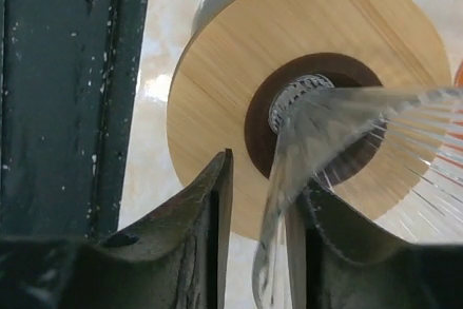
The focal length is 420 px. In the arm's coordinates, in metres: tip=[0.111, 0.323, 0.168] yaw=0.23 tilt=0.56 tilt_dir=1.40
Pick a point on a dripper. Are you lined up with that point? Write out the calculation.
Dripper: pixel (417, 154)
Where the gripper would land: (249, 143)
Offset right in the image ≈ 0.075 m
Offset up in the image ≈ -0.013 m
Image right, in the arm's axes = (cos(yaw), sin(yaw)) = (cos(0.23), sin(0.23)) = (0.974, 0.228)
Image up, in the arm's axes = (-sin(yaw), cos(yaw)) = (-0.228, 0.974)
Move = offset right * image right + offset up * image up = 0.075 * (0.974, 0.228) + (-0.013) * (-0.228, 0.974) = (0.076, 0.004) m
New position = tip + move = (0.111, 0.323) + (0.076, 0.004) = (0.187, 0.327) m
Length of the move = sqrt(0.076^2 + 0.004^2) = 0.076 m
Lined up (within 0.02 m)? 0.076 >= 0.02, so no
